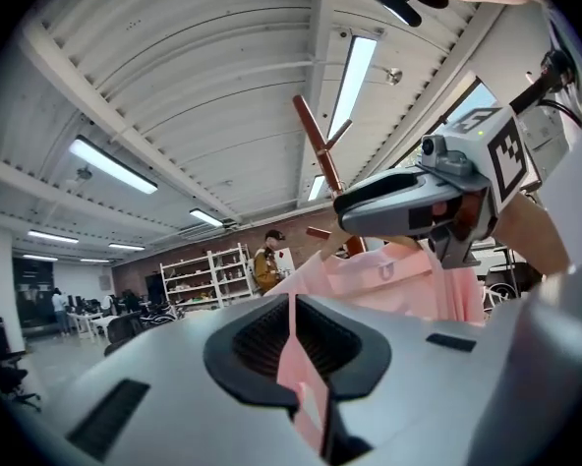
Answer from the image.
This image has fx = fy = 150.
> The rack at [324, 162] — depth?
0.30 m
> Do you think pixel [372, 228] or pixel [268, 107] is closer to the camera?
pixel [372, 228]
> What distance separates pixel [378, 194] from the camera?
0.14 m
